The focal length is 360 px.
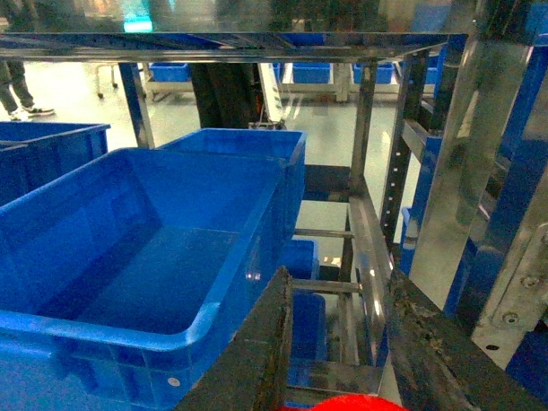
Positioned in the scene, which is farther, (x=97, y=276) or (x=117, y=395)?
(x=97, y=276)

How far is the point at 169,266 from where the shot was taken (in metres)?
0.621

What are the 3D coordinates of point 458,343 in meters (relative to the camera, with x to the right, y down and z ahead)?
(0.037, 0.027, 0.070)

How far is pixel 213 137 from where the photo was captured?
1062mm

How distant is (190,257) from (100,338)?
1.258ft

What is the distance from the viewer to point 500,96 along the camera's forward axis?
21.8 cm

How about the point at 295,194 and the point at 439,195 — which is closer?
the point at 439,195

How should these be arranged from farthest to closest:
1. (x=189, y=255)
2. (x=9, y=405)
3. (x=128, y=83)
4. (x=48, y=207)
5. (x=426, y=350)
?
(x=128, y=83), (x=189, y=255), (x=48, y=207), (x=9, y=405), (x=426, y=350)

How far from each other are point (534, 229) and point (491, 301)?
3.45 inches

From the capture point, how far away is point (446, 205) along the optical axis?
0.263 meters

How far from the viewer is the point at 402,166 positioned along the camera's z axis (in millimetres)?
997

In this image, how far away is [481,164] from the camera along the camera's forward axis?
0.794 ft

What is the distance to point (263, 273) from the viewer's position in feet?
1.640

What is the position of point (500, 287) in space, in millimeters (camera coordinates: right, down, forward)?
(212, 77, 332)

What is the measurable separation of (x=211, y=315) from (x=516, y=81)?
26.0 centimetres

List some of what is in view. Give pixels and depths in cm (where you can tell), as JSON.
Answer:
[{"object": "red block", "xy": [348, 408]}, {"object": "shelf", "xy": [379, 257], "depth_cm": 66.7}]

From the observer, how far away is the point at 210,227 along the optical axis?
718 millimetres

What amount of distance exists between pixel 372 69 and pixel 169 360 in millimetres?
870
